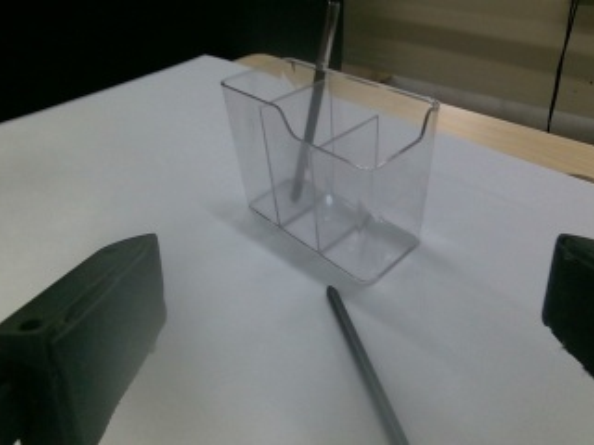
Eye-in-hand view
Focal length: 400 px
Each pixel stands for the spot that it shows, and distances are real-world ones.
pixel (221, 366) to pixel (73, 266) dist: 15 cm
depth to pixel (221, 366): 22 cm
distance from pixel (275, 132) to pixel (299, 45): 109 cm
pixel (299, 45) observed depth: 121 cm
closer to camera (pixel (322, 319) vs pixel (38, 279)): Pixel (322, 319)
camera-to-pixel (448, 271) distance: 25 cm
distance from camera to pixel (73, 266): 29 cm
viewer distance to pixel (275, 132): 24 cm
